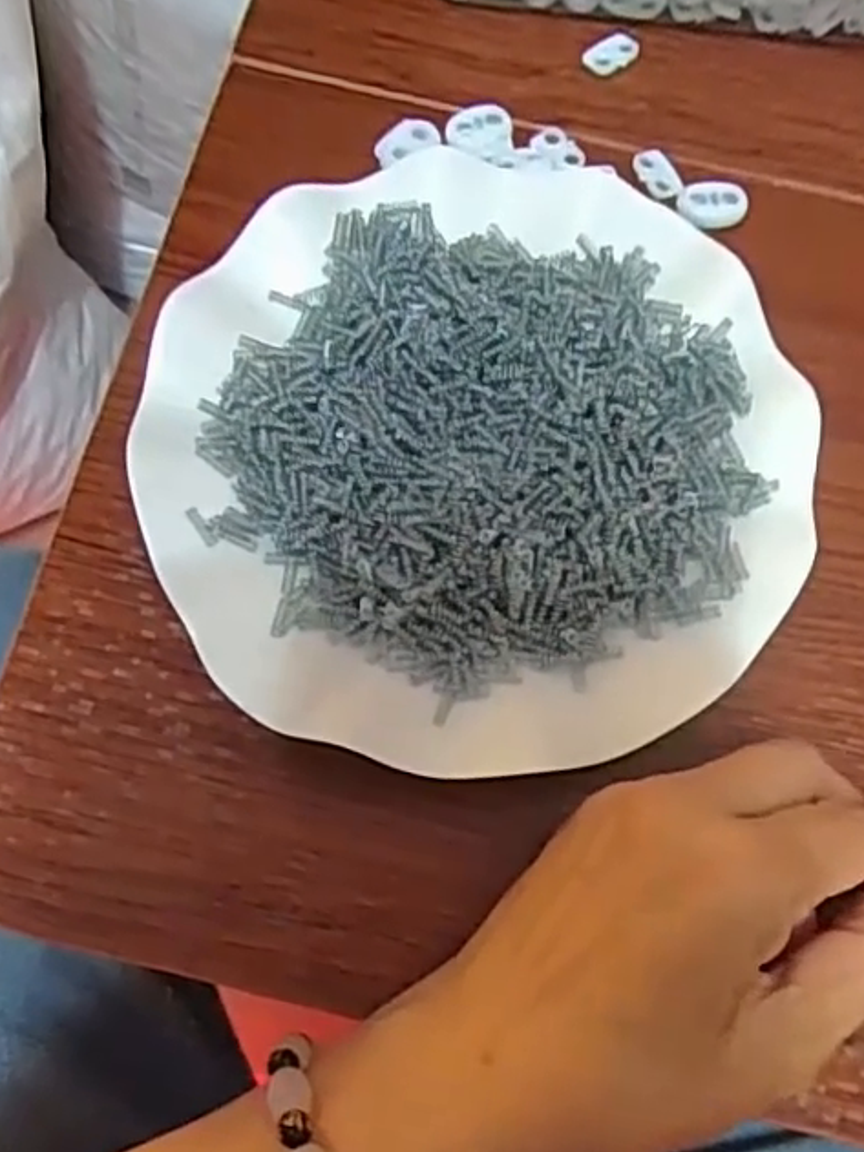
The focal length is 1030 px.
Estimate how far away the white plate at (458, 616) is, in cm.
29.7
